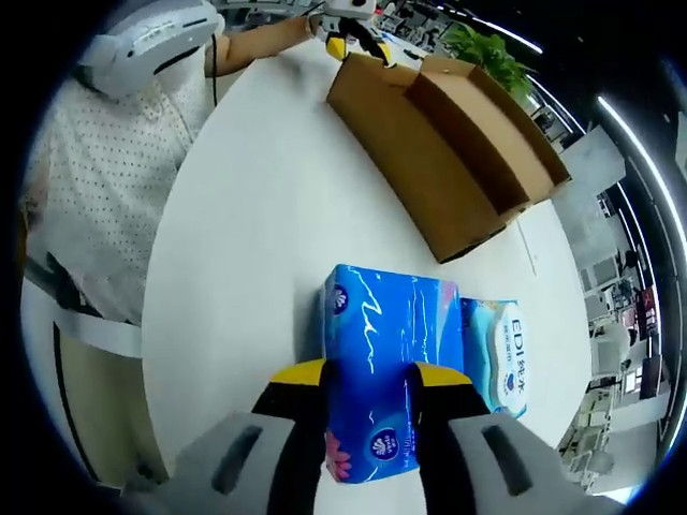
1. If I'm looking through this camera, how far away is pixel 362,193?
23 centimetres
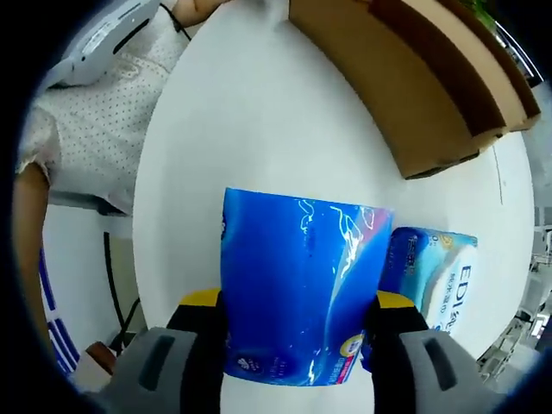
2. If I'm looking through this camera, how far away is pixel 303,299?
7 centimetres
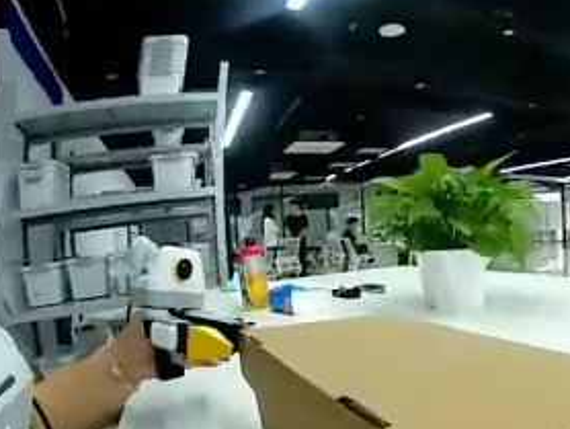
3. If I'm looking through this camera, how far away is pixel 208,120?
293 centimetres
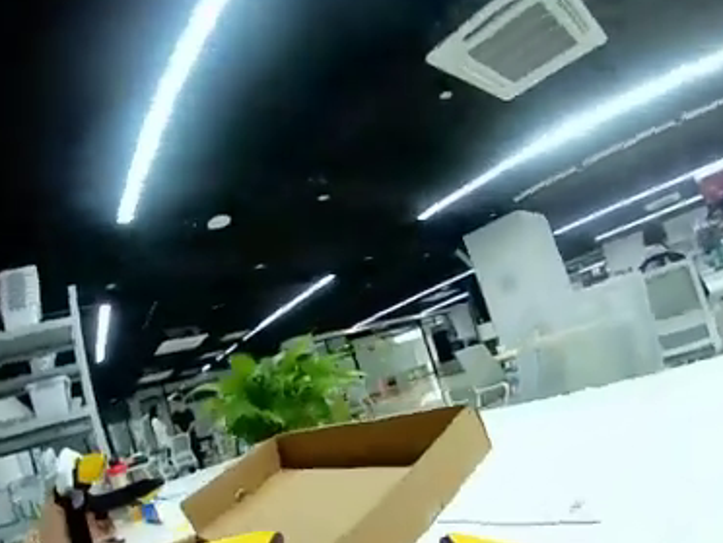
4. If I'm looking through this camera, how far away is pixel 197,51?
165 centimetres
